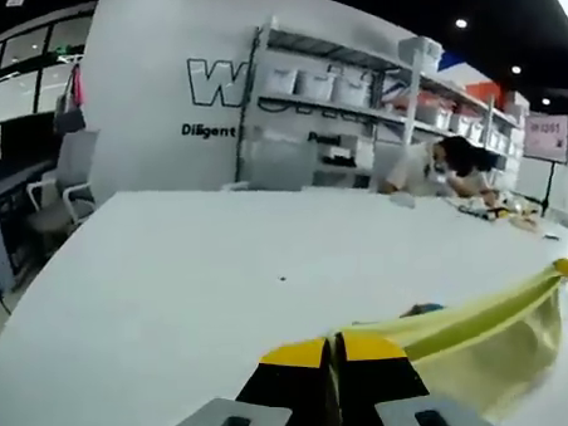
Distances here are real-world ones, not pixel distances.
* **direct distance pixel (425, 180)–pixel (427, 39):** 1.9 m
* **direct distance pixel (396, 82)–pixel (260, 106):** 1.7 m
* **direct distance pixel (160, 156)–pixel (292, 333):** 2.4 m
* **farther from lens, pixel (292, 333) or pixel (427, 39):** pixel (427, 39)
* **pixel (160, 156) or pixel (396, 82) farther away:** pixel (396, 82)
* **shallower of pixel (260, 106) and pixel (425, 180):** pixel (425, 180)
